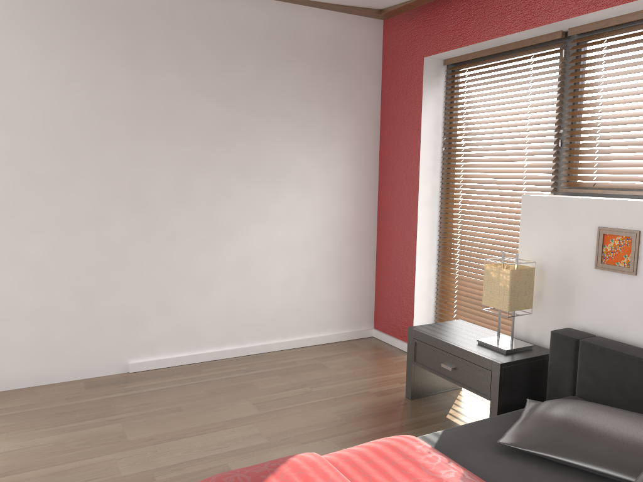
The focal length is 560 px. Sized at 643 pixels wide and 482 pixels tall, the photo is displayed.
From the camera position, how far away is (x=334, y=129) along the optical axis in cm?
412

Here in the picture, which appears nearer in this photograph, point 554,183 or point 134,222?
point 554,183

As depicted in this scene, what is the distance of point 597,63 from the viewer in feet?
9.51

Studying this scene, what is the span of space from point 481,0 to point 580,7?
719 mm

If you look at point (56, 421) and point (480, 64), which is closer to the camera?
point (56, 421)

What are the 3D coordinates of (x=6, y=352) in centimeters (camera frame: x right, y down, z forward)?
(-183, 65, 323)

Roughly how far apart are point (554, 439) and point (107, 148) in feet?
9.32

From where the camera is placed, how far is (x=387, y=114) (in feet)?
13.8

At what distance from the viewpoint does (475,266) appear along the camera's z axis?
12.2 ft

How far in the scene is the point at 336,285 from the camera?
4.28 meters

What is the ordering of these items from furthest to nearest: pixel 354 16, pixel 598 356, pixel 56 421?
1. pixel 354 16
2. pixel 56 421
3. pixel 598 356

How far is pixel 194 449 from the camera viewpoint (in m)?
2.60

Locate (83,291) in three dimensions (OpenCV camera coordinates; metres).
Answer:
(-1.45, 0.31, 3.40)

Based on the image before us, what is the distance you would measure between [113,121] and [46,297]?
1123 mm

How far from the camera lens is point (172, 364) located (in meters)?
3.70

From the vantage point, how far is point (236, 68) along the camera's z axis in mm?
3706

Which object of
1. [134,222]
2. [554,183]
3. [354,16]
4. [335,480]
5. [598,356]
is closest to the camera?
[335,480]

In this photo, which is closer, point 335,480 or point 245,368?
point 335,480

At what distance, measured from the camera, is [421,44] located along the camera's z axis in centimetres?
384

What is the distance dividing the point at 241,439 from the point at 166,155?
1.82 metres

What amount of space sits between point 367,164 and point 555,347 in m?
2.12

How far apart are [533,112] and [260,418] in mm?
2324

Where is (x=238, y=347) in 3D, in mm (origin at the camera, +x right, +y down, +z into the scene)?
(-584, 753, 3941)
